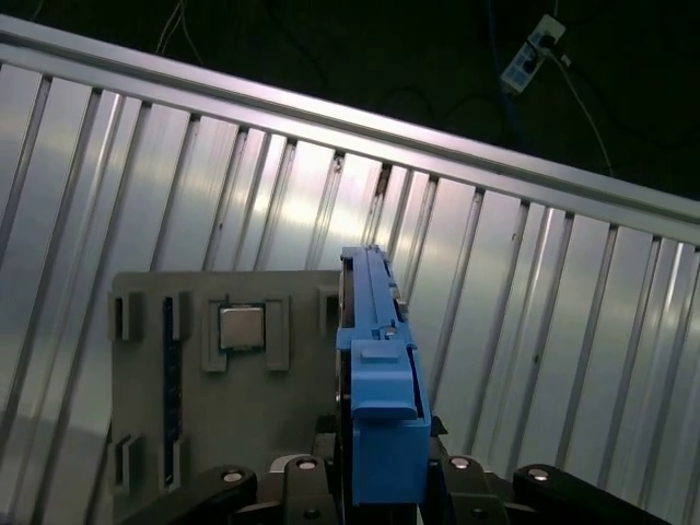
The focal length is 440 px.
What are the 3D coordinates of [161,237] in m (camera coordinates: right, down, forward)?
(-0.149, -0.024, 0.347)

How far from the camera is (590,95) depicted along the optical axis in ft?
4.12

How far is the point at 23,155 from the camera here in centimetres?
34.3

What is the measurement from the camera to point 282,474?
0.11 metres

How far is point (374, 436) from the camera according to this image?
113 mm

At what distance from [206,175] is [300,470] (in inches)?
11.43

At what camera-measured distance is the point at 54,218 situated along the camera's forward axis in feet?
1.12

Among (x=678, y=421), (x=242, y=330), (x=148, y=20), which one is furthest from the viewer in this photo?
(x=148, y=20)

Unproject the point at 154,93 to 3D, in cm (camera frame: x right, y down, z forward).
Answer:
(-15.5, -14.0, 34.7)

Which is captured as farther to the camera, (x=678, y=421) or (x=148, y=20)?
(x=148, y=20)

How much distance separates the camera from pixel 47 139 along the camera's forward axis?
342mm

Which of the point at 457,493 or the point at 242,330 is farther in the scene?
the point at 242,330

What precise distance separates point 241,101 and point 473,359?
0.29 meters

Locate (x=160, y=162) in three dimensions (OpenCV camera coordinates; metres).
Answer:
(-0.150, -0.084, 0.347)

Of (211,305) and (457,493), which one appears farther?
(211,305)

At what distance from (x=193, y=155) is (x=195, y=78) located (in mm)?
63

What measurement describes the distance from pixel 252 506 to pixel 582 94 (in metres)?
1.47

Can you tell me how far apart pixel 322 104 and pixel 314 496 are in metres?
0.32

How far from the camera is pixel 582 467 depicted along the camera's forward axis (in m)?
0.36

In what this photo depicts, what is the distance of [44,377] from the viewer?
33.8 centimetres

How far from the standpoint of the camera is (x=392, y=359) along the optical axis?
117mm

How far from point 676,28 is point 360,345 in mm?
1667

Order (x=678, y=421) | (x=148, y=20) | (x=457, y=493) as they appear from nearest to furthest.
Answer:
(x=457, y=493), (x=678, y=421), (x=148, y=20)
